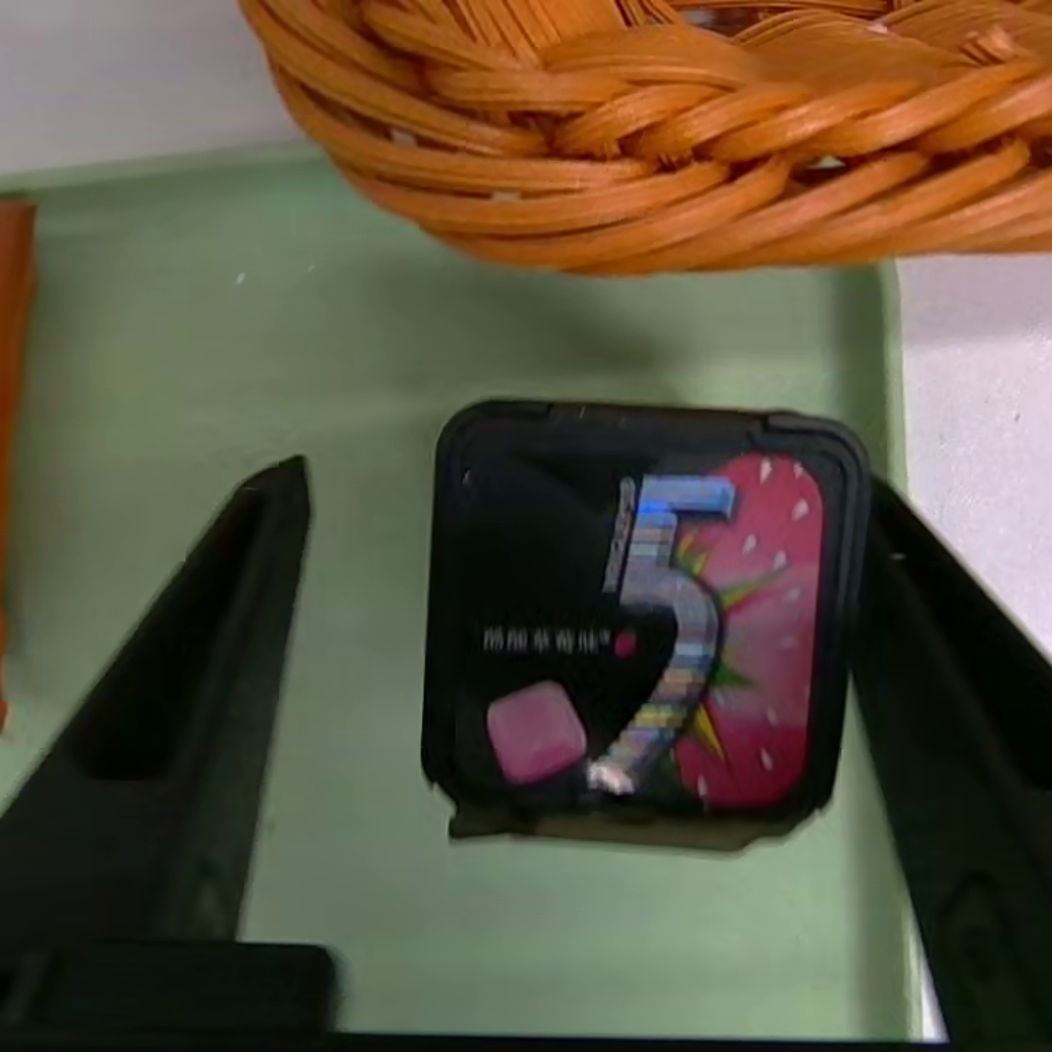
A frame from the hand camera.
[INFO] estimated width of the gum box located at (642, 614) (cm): 4.1
